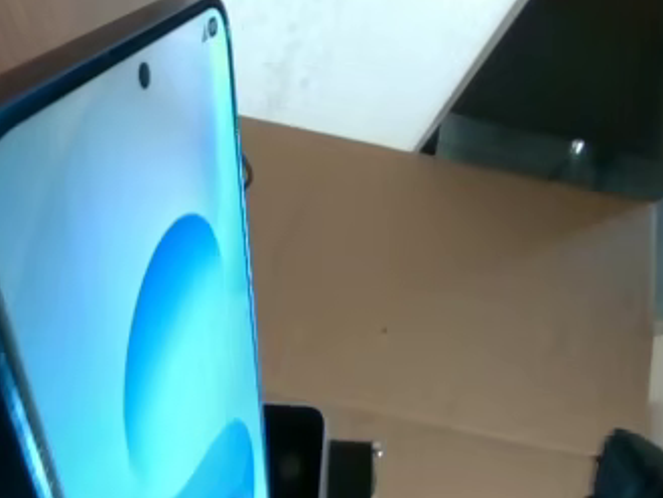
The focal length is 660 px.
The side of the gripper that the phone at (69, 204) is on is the left.
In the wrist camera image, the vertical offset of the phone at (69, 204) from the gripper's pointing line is 4.4cm up.
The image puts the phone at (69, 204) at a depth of 7.0cm.
